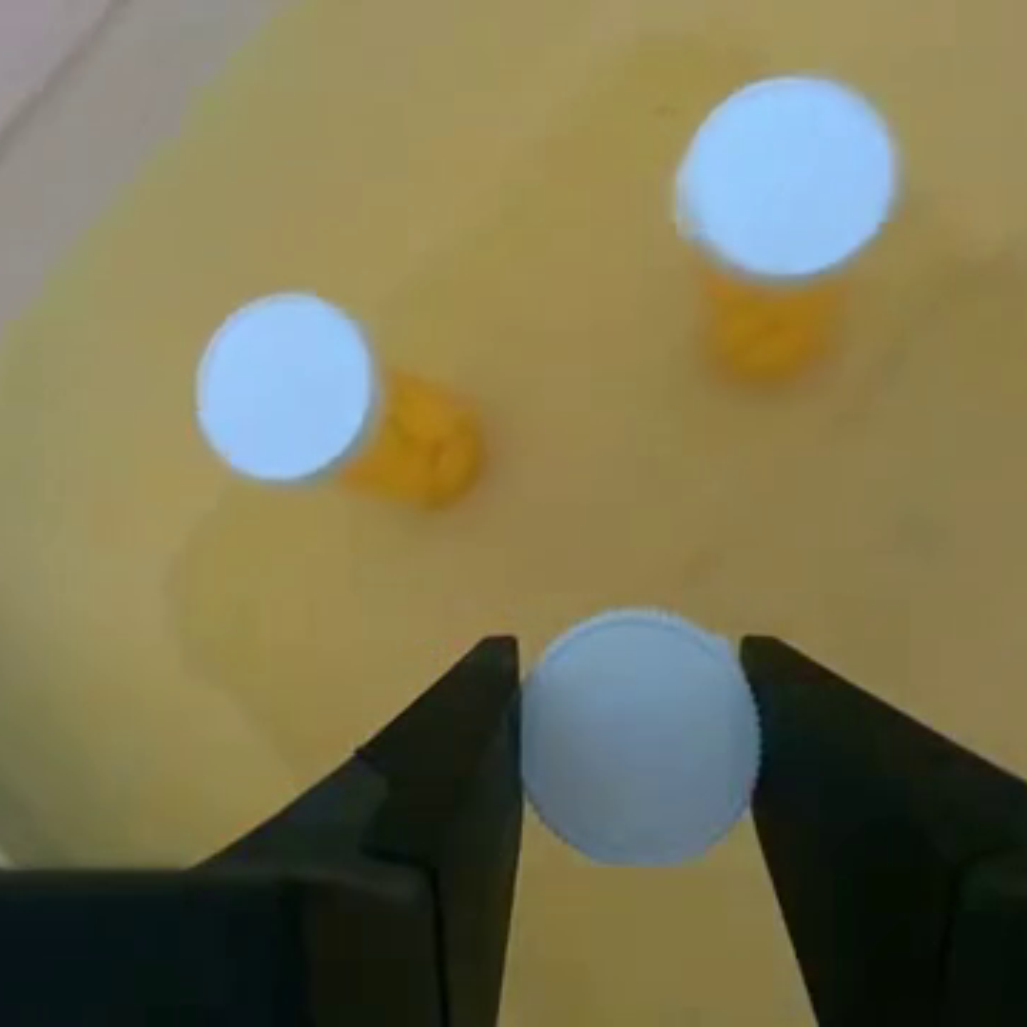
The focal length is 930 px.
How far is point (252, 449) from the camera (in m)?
0.124
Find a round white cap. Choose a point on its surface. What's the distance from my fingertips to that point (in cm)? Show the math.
Where the fingertips would meet: pixel (638, 683), depth ≈ 11.0 cm
Round white cap: pixel (289, 386), depth ≈ 12.3 cm
Forward = object depth - fingertip depth = 12.3 - 11.0 = 1.3 cm
Right of the fingertips ≈ -4.5 cm
Down from the fingertips ≈ -3.7 cm
Distance = sqrt(forward^2 + right^2 + down^2) = sqrt(1.3^2 + (-4.5)^2 + (-3.7)^2) = 6.0 cm
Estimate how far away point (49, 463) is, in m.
0.200
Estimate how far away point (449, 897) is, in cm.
6.5
